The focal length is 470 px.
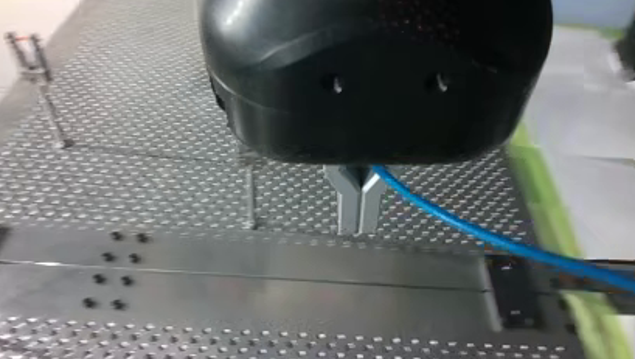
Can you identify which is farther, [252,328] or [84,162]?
[84,162]

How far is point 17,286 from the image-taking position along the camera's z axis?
51.2 centimetres

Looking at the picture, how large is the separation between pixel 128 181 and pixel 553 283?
0.556m

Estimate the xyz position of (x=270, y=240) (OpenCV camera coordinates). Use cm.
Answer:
(-5.8, 7.5, 58.3)

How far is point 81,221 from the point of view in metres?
0.581

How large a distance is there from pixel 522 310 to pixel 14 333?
0.543m

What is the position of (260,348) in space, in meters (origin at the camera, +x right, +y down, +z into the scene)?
(-0.059, 0.175, 0.483)

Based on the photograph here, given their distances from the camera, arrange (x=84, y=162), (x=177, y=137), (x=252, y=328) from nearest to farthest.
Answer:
(x=252, y=328)
(x=84, y=162)
(x=177, y=137)

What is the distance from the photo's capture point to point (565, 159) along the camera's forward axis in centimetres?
73.7

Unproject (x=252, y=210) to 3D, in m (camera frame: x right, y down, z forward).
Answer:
(-0.080, 0.038, 0.578)

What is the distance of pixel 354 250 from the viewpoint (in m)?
0.581

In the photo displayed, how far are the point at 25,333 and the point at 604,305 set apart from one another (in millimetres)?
637

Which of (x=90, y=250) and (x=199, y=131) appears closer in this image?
(x=90, y=250)

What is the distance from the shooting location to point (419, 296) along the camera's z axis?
1.780 ft

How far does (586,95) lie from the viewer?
34.80 inches

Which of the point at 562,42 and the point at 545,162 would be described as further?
the point at 562,42

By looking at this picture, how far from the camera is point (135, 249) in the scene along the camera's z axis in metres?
0.557

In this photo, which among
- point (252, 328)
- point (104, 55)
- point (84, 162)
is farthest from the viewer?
point (104, 55)

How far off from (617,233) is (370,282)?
354mm

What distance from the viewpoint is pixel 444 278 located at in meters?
0.561

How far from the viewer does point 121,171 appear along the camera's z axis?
25.43 inches

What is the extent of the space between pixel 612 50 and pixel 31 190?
43.92 inches

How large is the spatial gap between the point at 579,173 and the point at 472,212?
0.206 meters
